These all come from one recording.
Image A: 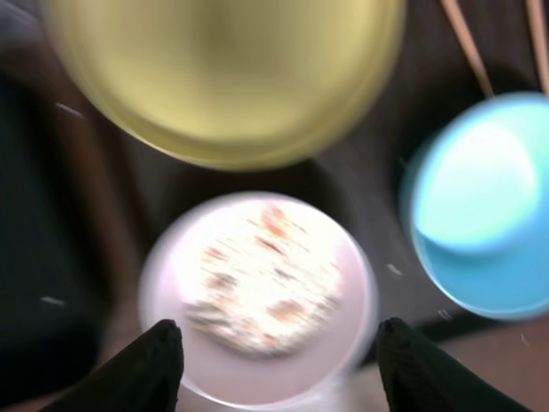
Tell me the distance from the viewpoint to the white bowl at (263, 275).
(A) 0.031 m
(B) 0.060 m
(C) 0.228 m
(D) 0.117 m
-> C
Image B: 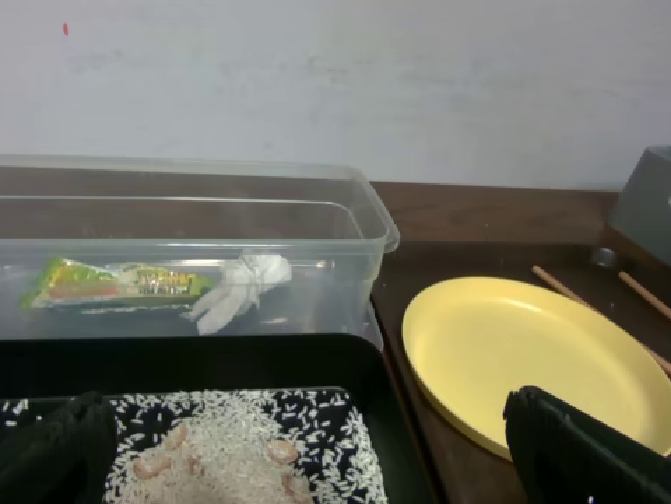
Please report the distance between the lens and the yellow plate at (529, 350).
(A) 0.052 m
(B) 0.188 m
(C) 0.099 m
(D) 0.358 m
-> D
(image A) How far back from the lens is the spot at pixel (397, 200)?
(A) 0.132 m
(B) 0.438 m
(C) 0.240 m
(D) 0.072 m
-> C
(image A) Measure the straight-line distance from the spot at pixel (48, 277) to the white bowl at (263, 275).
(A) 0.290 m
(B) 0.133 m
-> B
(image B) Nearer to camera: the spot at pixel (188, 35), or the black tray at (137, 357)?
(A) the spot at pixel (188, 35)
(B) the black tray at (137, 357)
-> B
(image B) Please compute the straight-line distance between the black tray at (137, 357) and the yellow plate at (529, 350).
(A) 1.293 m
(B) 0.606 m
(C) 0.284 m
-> C
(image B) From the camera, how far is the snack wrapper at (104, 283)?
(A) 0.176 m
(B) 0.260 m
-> B
